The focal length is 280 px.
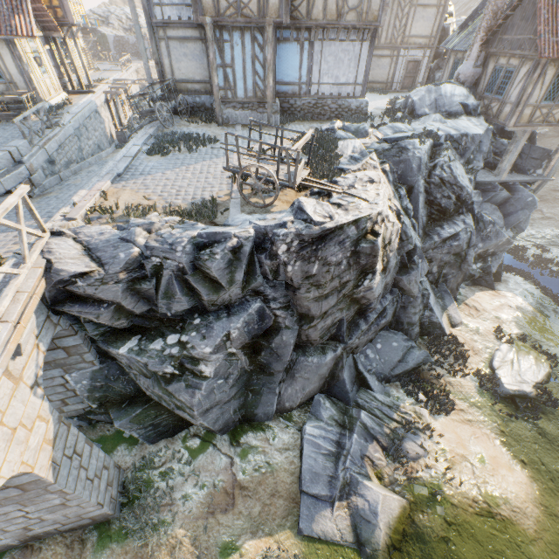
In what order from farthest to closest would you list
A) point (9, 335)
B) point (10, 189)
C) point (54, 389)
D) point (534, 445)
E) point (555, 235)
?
point (555, 235)
point (534, 445)
point (10, 189)
point (54, 389)
point (9, 335)

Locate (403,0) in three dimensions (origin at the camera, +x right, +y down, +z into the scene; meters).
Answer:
(9.07, -20.34, 20.38)

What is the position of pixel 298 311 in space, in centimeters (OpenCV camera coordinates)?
(53, 91, 794)

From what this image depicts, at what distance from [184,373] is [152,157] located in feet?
27.3

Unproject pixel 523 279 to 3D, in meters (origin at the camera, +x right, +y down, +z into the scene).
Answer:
(17.55, 0.03, 20.09)

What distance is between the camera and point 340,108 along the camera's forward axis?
15711 mm

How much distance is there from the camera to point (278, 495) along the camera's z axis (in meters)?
8.38

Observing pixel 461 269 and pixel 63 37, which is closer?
pixel 461 269

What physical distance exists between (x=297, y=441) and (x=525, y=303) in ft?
57.0

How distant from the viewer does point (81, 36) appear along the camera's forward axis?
29.5 meters

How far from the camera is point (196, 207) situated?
753 centimetres

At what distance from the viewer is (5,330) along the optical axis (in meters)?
4.36

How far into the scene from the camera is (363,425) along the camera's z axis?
9.77m

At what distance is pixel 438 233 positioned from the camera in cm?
1307

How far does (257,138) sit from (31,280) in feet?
35.4

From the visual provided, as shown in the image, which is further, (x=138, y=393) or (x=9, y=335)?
(x=138, y=393)

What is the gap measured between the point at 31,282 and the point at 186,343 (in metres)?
3.40

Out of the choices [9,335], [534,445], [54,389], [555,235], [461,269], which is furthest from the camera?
[555,235]

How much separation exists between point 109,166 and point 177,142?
3351mm

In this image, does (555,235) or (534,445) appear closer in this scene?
(534,445)

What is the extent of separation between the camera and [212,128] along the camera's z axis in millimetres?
14125

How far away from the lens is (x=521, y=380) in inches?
483

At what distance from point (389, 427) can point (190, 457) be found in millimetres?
6875
